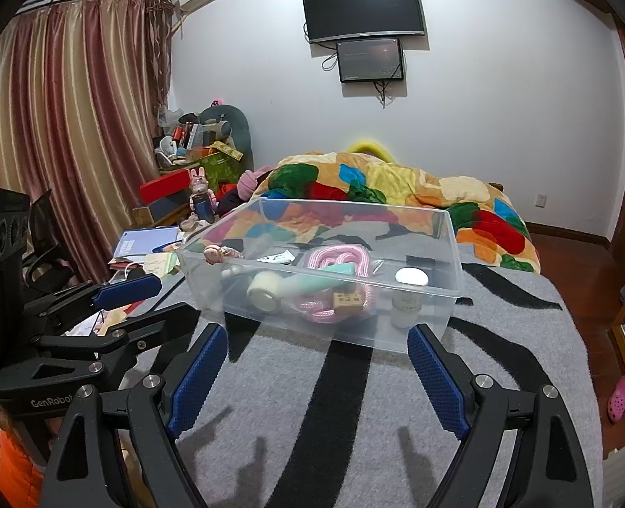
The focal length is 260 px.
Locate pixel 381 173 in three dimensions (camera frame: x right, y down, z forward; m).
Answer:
(0.236, -0.279, 0.844)

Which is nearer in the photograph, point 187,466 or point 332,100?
point 187,466

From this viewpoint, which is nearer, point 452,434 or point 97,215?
point 452,434

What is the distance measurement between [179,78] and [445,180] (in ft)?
7.378

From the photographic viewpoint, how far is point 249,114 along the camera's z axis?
5.660ft

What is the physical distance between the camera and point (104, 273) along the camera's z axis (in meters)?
1.396

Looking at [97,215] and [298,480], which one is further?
[97,215]

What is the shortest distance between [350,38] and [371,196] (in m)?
1.208

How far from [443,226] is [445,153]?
153.8 cm

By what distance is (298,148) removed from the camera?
5.855 feet

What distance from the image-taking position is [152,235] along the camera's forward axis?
0.868 m

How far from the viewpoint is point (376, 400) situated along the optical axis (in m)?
0.163

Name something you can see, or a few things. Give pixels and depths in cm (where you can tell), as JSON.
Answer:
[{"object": "teal tube", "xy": [320, 282], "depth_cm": 18.8}, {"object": "clear plastic bin", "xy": [455, 250]}, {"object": "colourful quilt", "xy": [405, 182], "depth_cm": 81.5}, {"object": "white tape roll", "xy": [263, 292], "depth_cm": 21.8}, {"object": "small wooden block", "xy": [347, 302], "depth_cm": 18.8}, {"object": "pink rope", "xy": [337, 256]}]

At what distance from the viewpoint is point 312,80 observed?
4.829ft

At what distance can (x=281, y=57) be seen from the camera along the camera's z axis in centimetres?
142.0

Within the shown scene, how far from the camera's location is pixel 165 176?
44.48 inches

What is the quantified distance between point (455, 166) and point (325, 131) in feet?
3.008

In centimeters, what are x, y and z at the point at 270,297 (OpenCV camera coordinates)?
(-3.6, 3.7, 21.9)
